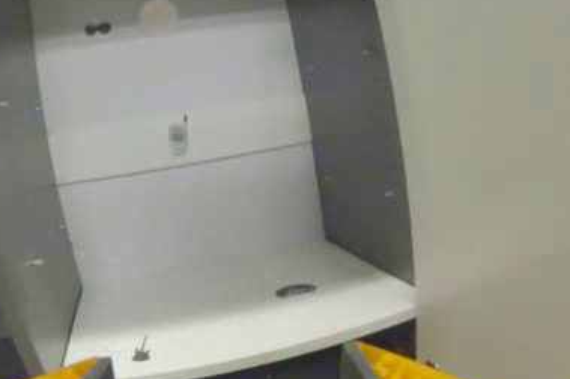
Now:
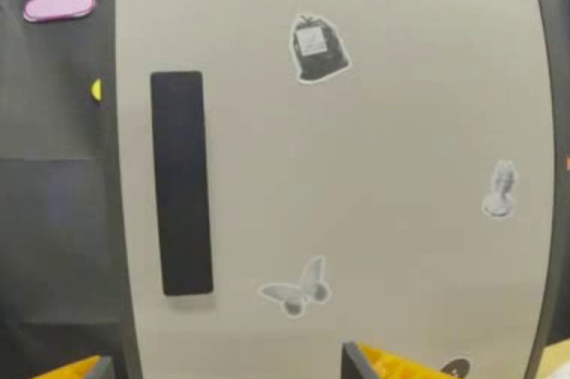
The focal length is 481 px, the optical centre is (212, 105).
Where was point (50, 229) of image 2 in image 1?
out of view
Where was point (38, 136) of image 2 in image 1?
out of view
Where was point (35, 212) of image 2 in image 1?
out of view
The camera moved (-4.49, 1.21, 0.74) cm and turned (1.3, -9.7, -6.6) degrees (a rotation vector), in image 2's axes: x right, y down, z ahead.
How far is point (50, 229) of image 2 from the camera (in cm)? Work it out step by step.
Same point in image 1: out of view, so can't triangulate
Depth by eye ≈ 94.7 cm
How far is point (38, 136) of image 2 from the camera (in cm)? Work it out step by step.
Same point in image 1: out of view, so can't triangulate
Depth by eye ≈ 100.3 cm
